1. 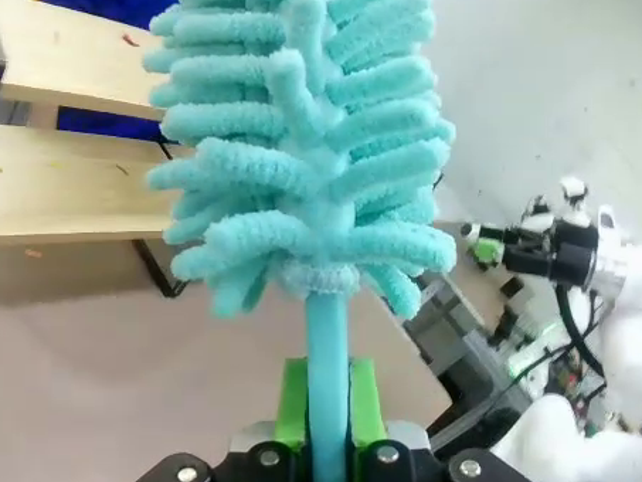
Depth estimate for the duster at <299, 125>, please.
103 mm

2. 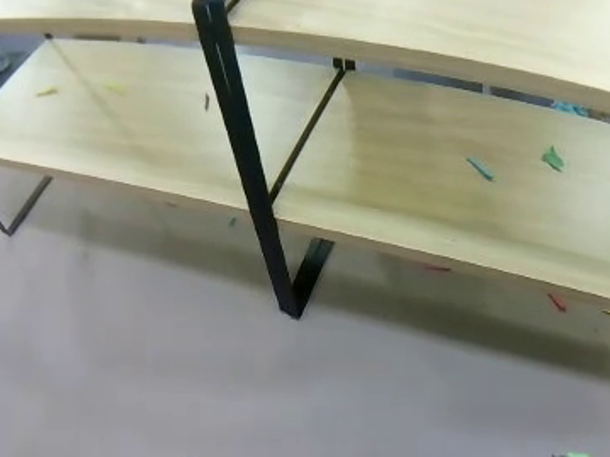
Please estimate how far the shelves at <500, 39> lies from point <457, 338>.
342 mm

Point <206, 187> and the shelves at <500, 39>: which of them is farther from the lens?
point <206, 187>

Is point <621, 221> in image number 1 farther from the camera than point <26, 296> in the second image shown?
yes

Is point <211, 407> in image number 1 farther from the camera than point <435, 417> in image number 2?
yes

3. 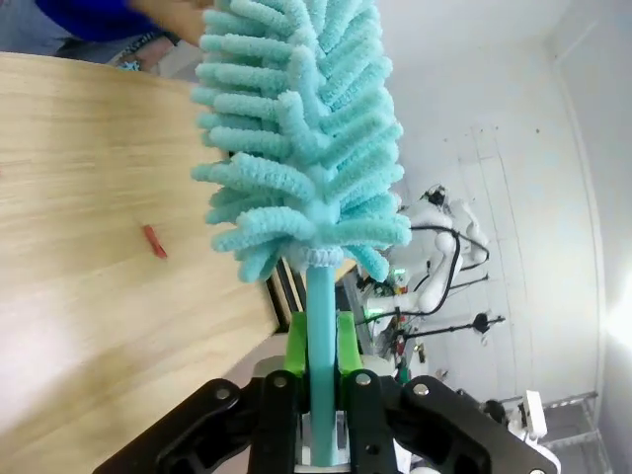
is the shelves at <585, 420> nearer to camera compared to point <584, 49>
no

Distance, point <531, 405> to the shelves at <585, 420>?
3786 mm

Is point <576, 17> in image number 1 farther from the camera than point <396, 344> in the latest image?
yes

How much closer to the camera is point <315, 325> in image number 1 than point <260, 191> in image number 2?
351 mm

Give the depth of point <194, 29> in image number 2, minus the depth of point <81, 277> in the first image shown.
-350 mm

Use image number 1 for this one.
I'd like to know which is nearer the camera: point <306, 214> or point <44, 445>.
point <306, 214>

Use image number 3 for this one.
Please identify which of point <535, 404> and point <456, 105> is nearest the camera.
point <535, 404>

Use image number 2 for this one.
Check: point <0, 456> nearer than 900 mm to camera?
yes

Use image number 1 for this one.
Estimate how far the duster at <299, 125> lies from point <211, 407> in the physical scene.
687 mm

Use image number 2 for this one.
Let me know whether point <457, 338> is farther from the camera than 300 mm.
yes

